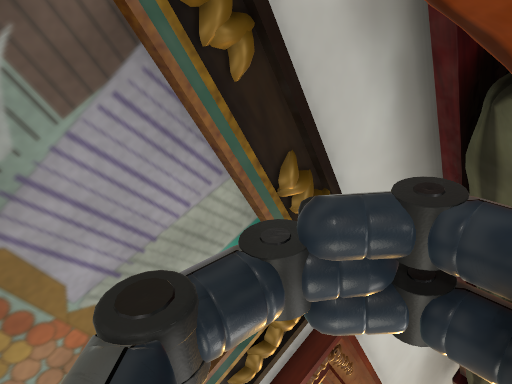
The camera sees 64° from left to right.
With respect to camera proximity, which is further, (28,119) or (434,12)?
(434,12)

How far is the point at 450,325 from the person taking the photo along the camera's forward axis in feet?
0.295

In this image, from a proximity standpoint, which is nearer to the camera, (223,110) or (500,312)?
(500,312)

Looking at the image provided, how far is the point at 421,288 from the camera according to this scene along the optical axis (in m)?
0.096

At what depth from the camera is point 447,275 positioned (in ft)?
0.327

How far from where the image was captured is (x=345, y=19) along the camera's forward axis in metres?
0.529

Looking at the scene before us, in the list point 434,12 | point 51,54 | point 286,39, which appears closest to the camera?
point 51,54

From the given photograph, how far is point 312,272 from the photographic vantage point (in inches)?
3.71

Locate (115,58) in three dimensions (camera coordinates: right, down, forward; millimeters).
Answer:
(-117, -111, 338)

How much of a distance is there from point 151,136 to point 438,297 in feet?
1.098

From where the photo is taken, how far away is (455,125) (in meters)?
0.665

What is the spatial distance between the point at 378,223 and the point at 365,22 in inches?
21.26

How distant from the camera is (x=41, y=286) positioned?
0.372 m

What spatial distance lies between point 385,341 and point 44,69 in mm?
1075

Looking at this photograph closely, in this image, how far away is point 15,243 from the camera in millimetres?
342

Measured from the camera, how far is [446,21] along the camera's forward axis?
53.7cm

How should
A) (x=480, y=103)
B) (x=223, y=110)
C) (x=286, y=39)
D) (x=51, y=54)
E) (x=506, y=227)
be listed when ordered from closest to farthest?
(x=506, y=227), (x=51, y=54), (x=223, y=110), (x=286, y=39), (x=480, y=103)

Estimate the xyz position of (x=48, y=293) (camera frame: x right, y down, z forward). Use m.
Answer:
(-0.193, 0.094, 0.379)

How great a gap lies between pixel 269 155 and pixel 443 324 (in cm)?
40.4

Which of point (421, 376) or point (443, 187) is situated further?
point (421, 376)

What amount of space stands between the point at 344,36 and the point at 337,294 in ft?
1.668

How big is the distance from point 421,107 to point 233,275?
2.460 feet

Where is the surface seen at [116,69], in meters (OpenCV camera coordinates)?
(-0.117, -0.103, 0.342)
